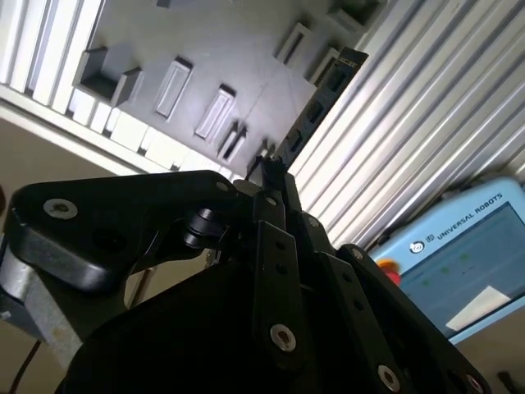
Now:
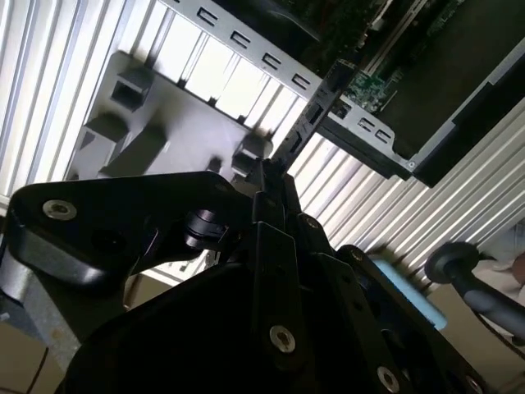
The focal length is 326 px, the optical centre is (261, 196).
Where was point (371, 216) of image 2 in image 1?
[496, 117]
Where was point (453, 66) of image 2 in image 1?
out of view
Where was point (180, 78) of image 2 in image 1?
out of view
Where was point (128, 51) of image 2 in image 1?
out of view
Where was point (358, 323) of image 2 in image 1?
on the gripper
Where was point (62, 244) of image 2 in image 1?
on the gripper
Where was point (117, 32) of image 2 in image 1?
out of view
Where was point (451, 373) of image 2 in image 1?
on the gripper
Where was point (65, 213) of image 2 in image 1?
on the gripper
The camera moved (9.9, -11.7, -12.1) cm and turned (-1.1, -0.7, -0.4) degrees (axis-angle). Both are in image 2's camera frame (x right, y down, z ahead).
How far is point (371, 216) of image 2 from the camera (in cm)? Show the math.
Match in image 1: (496, 117)
Lens distortion: small
With the camera's turn undone = (496, 117) rotated by (1.1, 0.7, 0.4) degrees = (504, 111)
Parallax in x = 504 - 371 = 133 px
Pixels from centre = 504 - 261 = 243 px
Depth = (focal length * move right - pixels from centre * move ahead) / parallax = (326 * 9.9 - 243 * (-12.1)) / 133 = (3227.4 - (-2940.3)) / 133 = 6167.7 / 133 = 46.4 cm
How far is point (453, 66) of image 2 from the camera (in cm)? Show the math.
Match in image 1: out of view, so can't triangulate
Depth: about 26.7 cm
